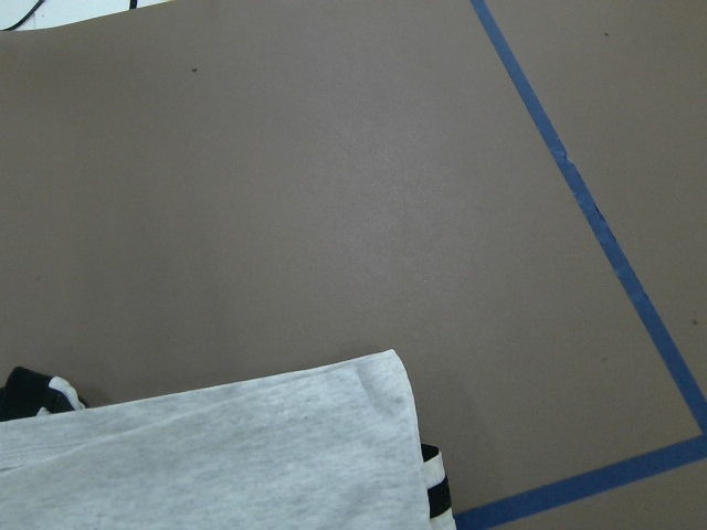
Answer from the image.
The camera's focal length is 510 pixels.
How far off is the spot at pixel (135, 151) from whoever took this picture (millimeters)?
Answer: 337 mm
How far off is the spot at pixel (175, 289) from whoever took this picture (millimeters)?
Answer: 294 mm
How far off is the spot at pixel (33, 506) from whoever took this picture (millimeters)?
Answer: 239 mm
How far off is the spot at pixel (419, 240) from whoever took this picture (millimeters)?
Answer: 302 mm
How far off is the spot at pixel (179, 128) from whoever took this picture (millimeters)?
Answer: 344 mm
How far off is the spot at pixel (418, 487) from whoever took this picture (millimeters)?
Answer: 231 mm
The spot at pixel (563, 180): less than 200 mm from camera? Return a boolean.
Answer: false
